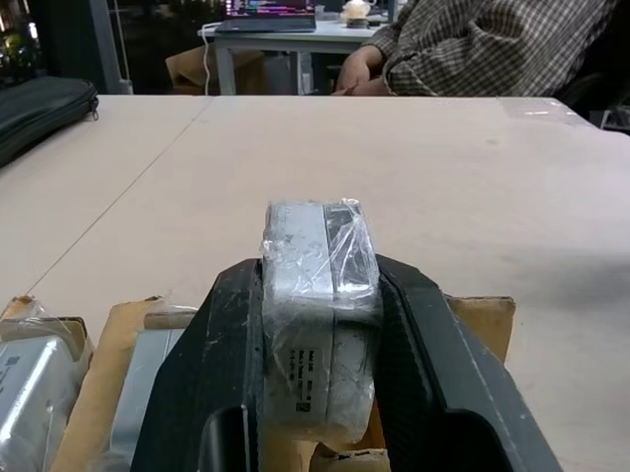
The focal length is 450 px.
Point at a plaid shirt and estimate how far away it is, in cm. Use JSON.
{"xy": [496, 28], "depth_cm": 64.3}
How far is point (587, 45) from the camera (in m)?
0.655
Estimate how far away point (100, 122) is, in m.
0.479
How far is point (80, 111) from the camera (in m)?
0.467
